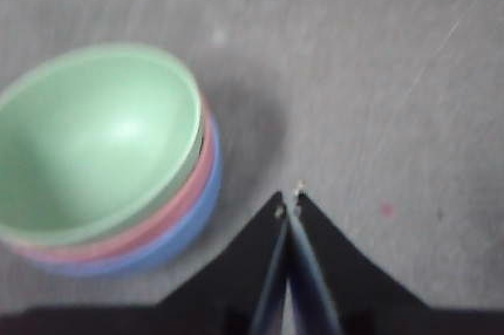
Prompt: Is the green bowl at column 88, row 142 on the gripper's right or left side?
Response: left

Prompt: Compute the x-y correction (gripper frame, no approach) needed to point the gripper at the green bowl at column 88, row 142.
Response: 15.5 cm to the left and 10.5 cm down

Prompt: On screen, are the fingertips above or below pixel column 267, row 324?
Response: above

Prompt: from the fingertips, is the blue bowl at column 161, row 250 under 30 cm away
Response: yep

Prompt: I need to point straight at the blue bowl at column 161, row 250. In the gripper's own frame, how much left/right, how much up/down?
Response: 7.8 cm to the left and 12.8 cm down

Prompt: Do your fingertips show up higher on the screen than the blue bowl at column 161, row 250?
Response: yep

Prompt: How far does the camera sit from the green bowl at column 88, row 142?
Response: 41.1 cm

